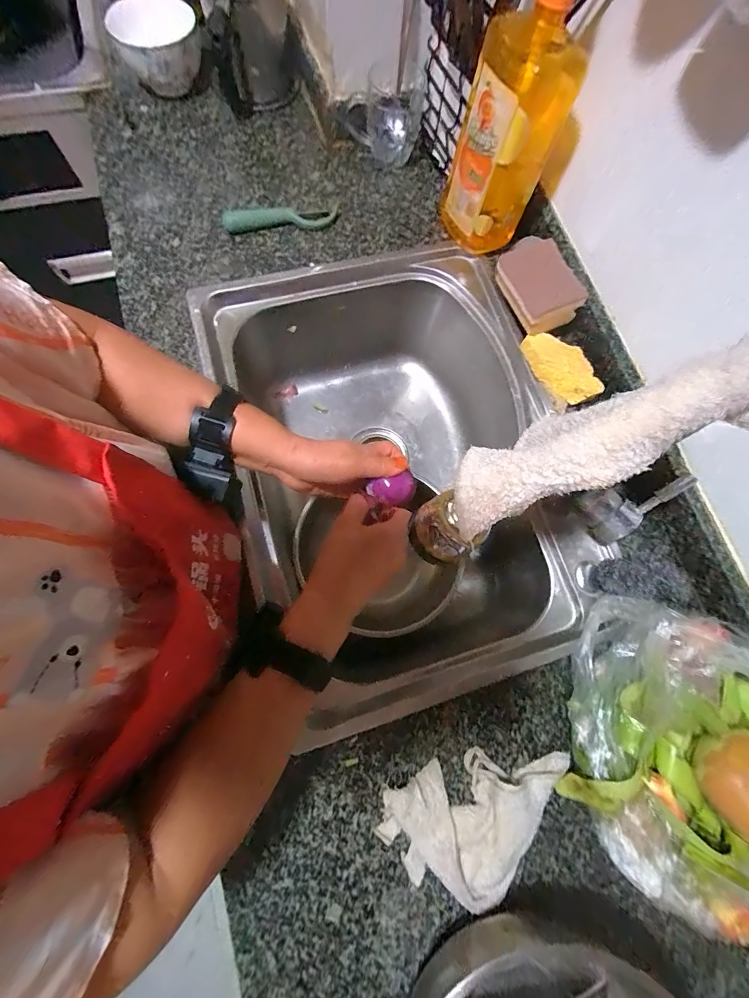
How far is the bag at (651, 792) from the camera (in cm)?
33.2
